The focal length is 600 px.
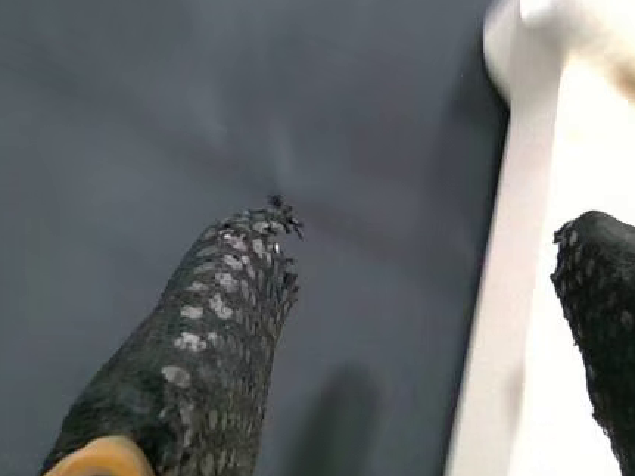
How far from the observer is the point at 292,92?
0.689 feet

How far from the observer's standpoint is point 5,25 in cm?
18.5

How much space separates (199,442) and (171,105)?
0.491 feet

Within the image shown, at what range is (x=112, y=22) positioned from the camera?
19.7 cm

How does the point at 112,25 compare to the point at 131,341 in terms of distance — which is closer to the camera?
the point at 131,341

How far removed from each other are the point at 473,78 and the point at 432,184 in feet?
0.185

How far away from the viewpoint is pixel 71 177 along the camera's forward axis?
0.585 ft

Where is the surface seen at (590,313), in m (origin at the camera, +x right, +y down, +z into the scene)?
(0.039, 0.011, 0.083)

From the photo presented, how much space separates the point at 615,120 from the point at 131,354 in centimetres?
19.5

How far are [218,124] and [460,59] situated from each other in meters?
0.108

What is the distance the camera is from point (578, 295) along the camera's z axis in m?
0.087

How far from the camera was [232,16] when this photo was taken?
212mm

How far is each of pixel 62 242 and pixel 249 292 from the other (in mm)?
112

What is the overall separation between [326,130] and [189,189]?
0.053 m

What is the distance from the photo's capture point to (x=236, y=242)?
8.5cm

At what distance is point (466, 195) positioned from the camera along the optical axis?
0.721 ft

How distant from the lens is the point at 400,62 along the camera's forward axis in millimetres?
229

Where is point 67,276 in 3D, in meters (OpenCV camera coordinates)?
(-0.068, 0.010, 0.170)

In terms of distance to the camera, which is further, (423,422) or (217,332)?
(423,422)

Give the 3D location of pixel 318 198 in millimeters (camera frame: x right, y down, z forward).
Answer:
(1, -14, 200)

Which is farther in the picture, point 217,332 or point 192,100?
point 192,100
